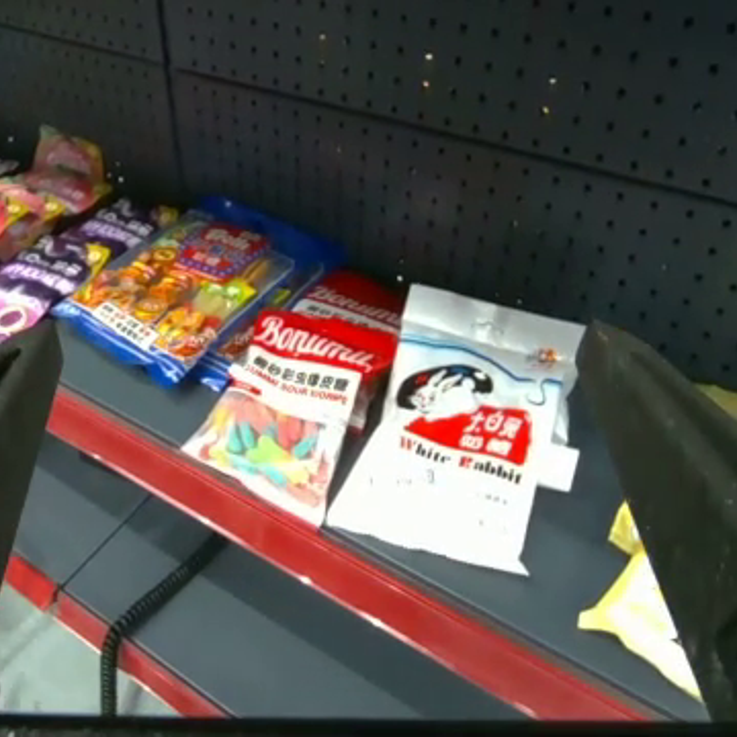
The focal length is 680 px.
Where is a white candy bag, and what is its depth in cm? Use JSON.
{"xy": [463, 449], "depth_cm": 50.0}
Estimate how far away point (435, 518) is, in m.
0.481
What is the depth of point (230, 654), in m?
0.850
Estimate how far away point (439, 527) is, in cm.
47.9
